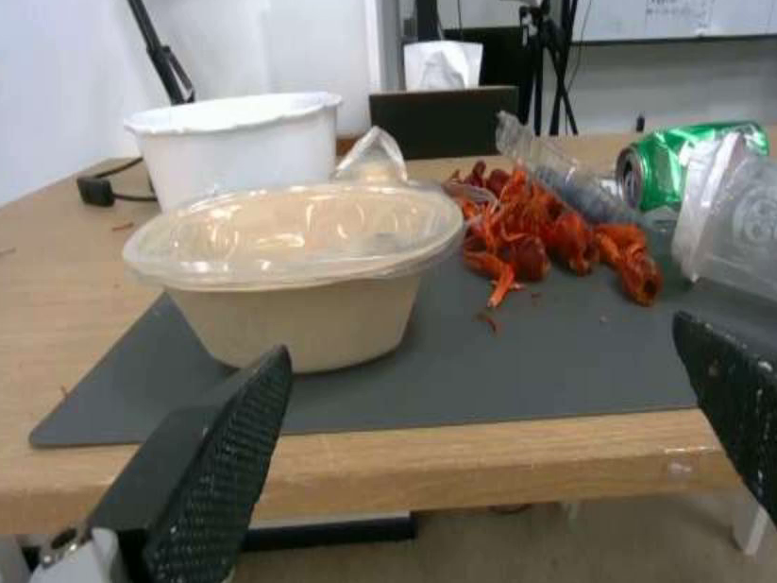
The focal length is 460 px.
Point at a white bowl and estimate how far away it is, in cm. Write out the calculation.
Position in the image: (244, 142)
Edge pixels: (145, 162), (335, 127)
Size in pixels = √((335 − 145)² + (162 − 127)²) = 193 px
Physical size ≈ 18.9 cm
Distance = focal length × physical size ÷ size in pixels = 460 × 18.9 ÷ 193 = 45.0 cm
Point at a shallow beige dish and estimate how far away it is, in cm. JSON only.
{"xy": [310, 269], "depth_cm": 23.0}
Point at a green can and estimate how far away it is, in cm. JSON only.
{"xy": [650, 173], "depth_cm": 45.3}
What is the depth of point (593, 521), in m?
1.194
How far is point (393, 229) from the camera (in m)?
0.341
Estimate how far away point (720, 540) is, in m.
1.138
